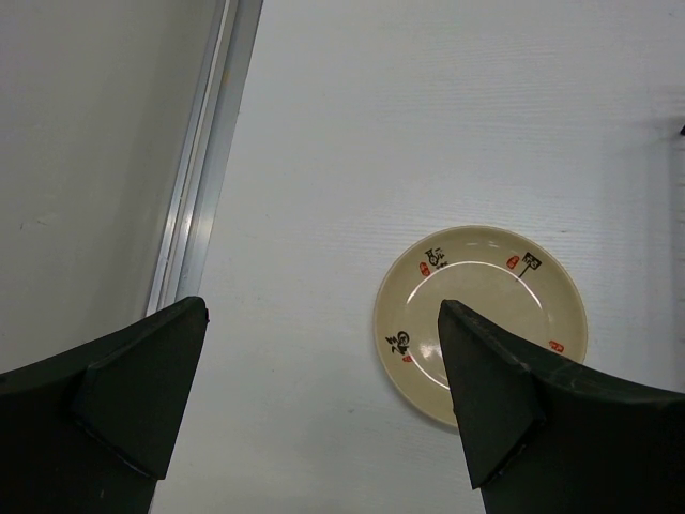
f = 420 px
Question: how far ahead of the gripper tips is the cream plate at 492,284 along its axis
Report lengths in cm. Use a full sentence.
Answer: The gripper's remaining advance to be level with the cream plate at 492,284 is 11 cm.

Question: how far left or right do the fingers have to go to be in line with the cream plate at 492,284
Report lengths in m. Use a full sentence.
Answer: With respect to the gripper tips, the lateral displacement of the cream plate at 492,284 is 0.13 m right.

